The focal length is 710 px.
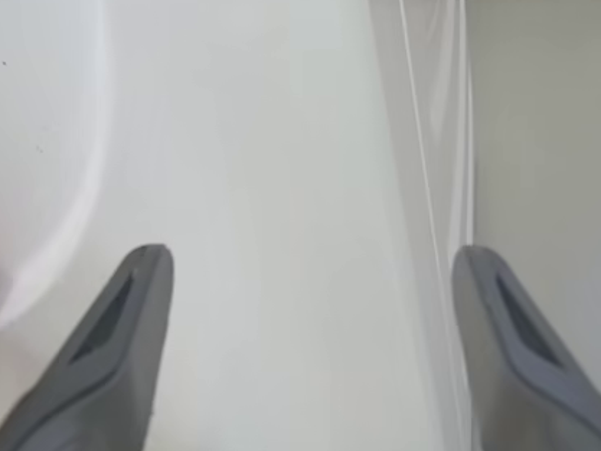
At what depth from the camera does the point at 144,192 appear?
226 millimetres

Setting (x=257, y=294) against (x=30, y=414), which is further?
(x=257, y=294)

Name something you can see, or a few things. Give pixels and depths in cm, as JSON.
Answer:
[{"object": "washing machine", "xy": [175, 68], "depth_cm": 19.0}]

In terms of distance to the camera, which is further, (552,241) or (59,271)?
(552,241)

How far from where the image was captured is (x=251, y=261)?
240mm

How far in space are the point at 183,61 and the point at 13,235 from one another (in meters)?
0.135

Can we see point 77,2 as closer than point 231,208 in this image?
Yes

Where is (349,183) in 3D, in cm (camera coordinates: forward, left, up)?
(20.8, -1.5, 1.2)

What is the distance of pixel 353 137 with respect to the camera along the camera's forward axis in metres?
0.196

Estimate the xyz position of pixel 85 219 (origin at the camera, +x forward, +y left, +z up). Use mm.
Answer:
(242, 74, 2)

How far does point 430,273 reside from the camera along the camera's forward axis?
0.812 feet

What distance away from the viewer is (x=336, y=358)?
0.268 meters

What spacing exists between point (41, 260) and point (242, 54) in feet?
0.455

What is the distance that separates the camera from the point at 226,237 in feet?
0.768

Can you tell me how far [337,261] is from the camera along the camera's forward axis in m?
0.232

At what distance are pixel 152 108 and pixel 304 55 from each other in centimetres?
5.1

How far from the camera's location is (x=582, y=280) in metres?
0.538
